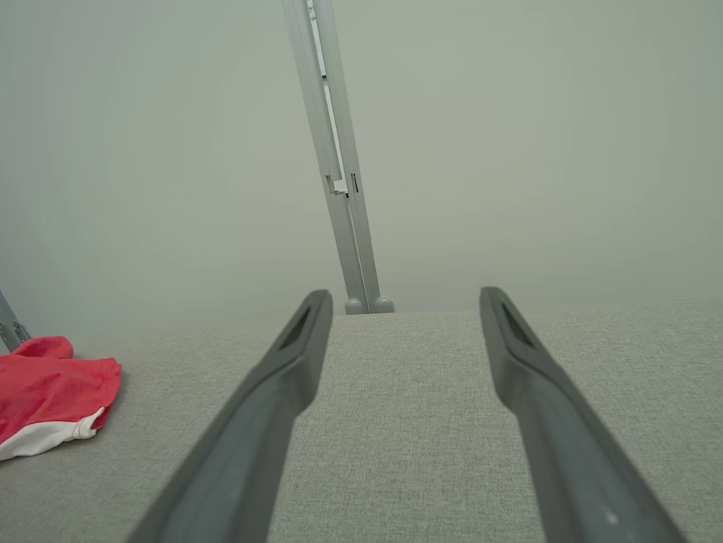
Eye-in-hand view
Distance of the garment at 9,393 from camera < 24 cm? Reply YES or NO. NO
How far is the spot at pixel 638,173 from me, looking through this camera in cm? 57.8 cm
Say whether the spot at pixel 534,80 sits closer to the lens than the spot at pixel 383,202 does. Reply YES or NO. YES
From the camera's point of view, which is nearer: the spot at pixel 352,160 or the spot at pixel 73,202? the spot at pixel 352,160
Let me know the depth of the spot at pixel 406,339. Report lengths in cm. 40.8 cm
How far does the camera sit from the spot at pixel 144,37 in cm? 69.5 cm
